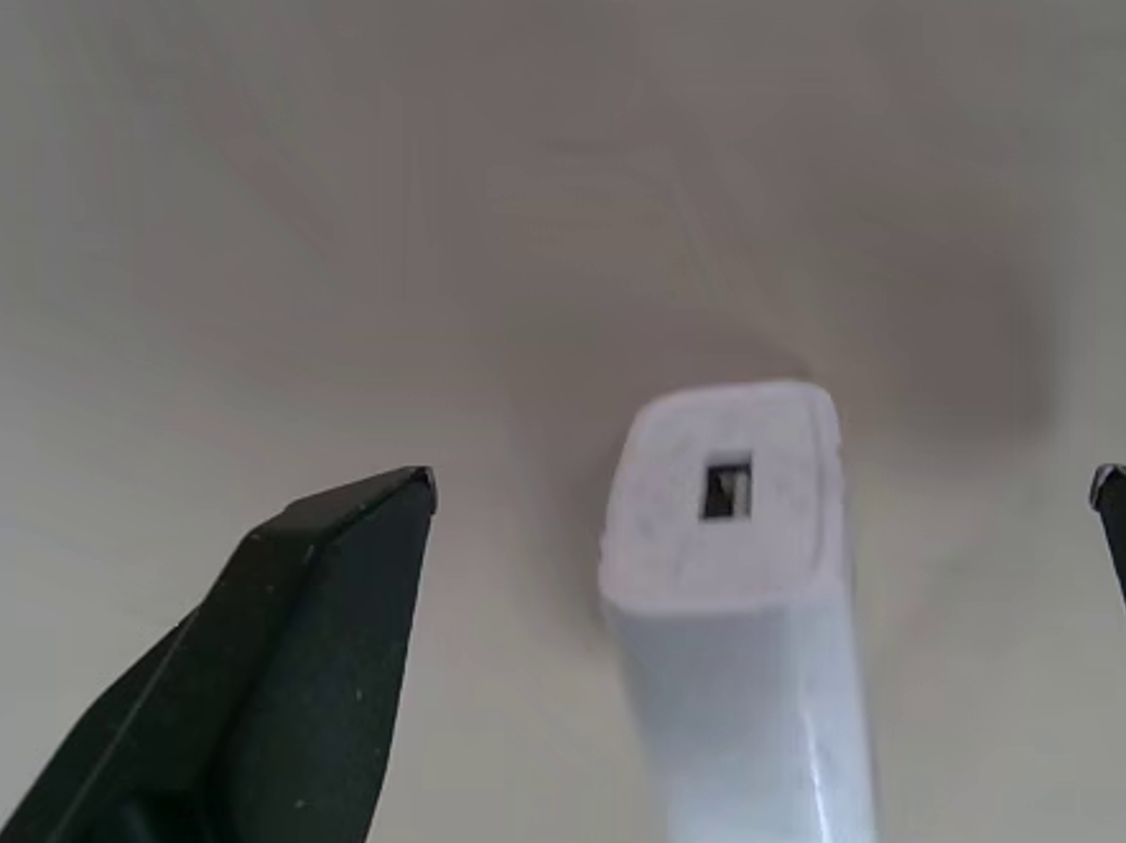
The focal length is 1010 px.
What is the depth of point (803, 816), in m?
0.108
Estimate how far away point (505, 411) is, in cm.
12.3
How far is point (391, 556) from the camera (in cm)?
9.0
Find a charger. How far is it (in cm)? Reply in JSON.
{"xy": [742, 637], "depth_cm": 9.5}
